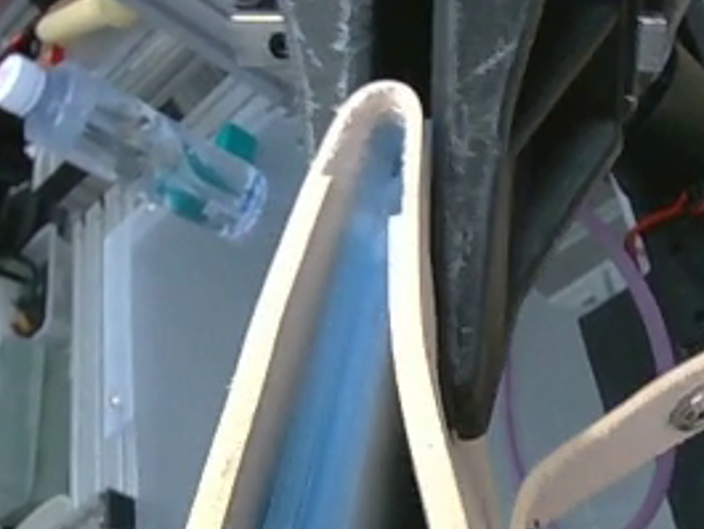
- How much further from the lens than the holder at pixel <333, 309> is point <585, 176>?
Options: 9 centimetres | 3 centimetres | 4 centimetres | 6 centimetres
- 6 centimetres
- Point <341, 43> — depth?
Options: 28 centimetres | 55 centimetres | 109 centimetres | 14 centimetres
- 14 centimetres
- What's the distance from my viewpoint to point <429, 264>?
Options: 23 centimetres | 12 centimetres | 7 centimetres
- 12 centimetres
